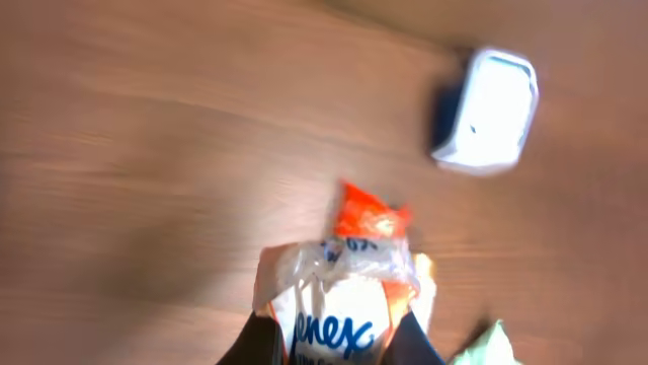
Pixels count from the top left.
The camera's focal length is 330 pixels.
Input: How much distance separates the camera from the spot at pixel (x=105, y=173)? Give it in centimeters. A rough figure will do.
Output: Approximately 33 cm
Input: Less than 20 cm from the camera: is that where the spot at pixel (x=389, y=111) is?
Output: No
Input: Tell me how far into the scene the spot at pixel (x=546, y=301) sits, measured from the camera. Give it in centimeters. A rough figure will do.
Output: Approximately 47 cm
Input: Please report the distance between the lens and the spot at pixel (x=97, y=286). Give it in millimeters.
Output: Approximately 314 mm
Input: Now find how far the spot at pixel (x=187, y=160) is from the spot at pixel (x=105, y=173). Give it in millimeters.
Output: Approximately 78 mm
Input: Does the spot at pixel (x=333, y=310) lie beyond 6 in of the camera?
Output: No
